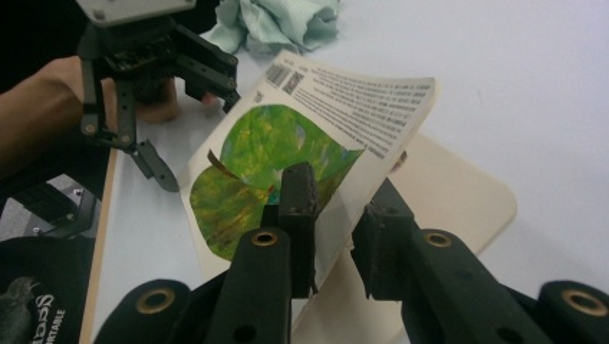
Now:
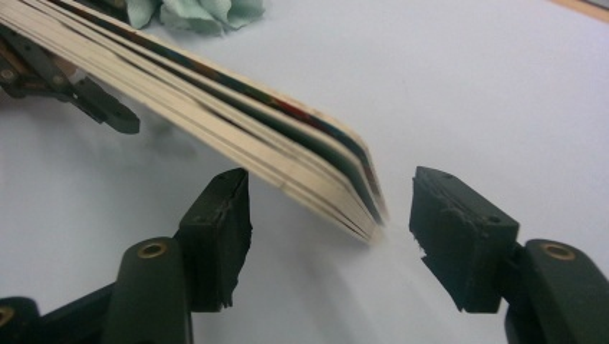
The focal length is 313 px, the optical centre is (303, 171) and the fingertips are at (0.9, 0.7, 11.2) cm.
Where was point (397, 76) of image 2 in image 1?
[471, 88]
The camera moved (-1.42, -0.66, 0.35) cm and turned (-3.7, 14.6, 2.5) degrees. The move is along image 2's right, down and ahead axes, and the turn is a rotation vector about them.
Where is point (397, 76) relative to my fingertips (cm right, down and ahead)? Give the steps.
Match in image 1: (471, 88)
Lens distortion: small, but the parallax is too slight for a reliable depth
Depth by eye ~ 25.7 cm
Right of the camera = (x - centre x) * depth / focal length = (397 - 303) * 25.7 / 313 = 7.7 cm
Down from the camera = (y - centre y) * depth / focal length = (76 - 171) * 25.7 / 313 = -7.8 cm
From the fingertips = (right, down, depth) - fingertips = (7.7, -7.8, 25.7) - (0.9, 0.7, 11.2) = (6.8, -8.5, 14.5) cm
Between the fingers? no
